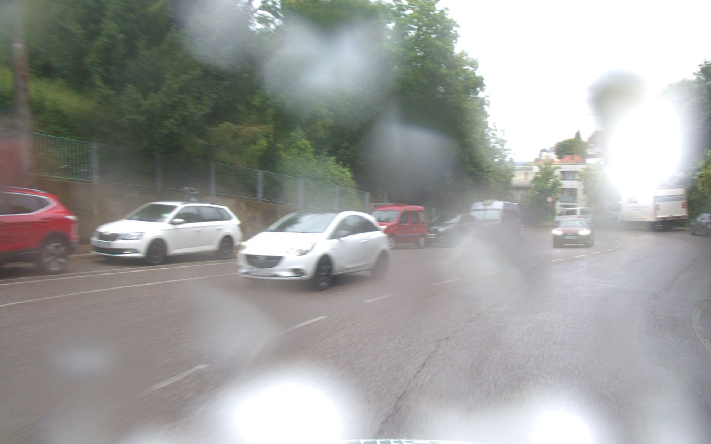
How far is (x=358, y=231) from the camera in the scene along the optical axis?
39.7 feet

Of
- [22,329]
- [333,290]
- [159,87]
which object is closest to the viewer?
[22,329]

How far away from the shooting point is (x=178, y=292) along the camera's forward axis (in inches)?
395

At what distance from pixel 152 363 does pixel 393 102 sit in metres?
29.5

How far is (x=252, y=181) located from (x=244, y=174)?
0.56 m

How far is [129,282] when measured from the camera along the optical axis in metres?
10.9

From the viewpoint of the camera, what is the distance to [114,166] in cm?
1980

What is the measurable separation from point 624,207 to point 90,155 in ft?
155

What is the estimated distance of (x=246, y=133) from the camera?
2017 cm

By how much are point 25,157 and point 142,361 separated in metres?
12.1

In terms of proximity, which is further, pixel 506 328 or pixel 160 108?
pixel 160 108

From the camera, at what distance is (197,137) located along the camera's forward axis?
1919 cm

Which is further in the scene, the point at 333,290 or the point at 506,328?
the point at 333,290

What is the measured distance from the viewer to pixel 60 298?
8951 millimetres

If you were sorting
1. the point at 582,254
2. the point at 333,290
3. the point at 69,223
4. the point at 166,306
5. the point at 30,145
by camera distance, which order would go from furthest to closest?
the point at 582,254, the point at 30,145, the point at 69,223, the point at 333,290, the point at 166,306

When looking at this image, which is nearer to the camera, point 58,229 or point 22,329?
point 22,329

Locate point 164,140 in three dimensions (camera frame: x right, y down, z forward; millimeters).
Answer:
(-6127, -2311, 18609)

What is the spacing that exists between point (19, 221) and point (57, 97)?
1429 cm

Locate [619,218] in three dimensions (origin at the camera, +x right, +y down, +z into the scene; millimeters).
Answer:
(23783, 7, 55082)

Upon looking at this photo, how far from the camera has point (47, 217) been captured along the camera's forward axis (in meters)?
11.4

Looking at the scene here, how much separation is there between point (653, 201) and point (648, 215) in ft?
5.39

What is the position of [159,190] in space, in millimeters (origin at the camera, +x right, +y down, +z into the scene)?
(-6637, -868, 19605)

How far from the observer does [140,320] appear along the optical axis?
764 cm
